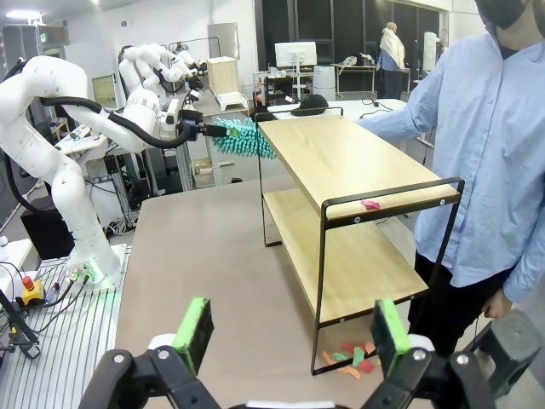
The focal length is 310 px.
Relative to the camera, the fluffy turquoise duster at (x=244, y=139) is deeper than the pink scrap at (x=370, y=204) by 55.0 centimetres.
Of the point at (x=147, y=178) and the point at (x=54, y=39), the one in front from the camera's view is the point at (x=147, y=178).
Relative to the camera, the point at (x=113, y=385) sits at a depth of 7.8 centimetres.
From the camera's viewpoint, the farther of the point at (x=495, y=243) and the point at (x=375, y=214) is the point at (x=495, y=243).
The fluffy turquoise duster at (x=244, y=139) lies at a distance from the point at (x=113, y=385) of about 85.4 centimetres.
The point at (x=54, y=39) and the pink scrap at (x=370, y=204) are 590.2 centimetres apart.
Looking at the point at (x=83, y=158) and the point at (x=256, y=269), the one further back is the point at (x=83, y=158).
